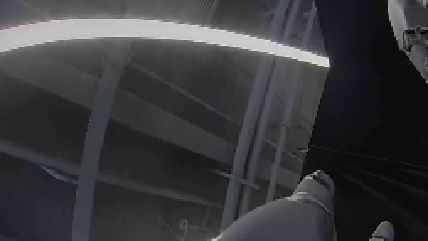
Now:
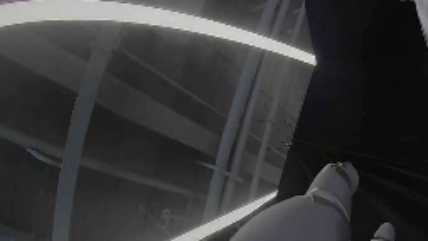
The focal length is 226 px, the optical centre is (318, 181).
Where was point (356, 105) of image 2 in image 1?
[373, 107]
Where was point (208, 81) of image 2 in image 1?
[221, 90]
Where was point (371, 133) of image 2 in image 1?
[390, 136]
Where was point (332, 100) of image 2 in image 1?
[348, 103]
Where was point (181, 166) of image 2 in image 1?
[197, 176]
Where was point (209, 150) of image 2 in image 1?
[225, 159]
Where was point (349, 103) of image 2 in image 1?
[366, 106]
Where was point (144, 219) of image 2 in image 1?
[162, 231]
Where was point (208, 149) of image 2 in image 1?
[223, 157]
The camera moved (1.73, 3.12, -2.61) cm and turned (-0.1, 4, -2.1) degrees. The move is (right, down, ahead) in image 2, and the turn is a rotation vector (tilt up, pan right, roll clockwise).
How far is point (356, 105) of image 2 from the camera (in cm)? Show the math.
Same point in image 1: (373, 107)
Lens distortion: too large to triangulate
Estimated depth ≈ 140.1 cm
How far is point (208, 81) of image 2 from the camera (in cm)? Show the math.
Same point in image 1: (221, 90)
Lens distortion: too large to triangulate
Estimated depth ≈ 207.6 cm
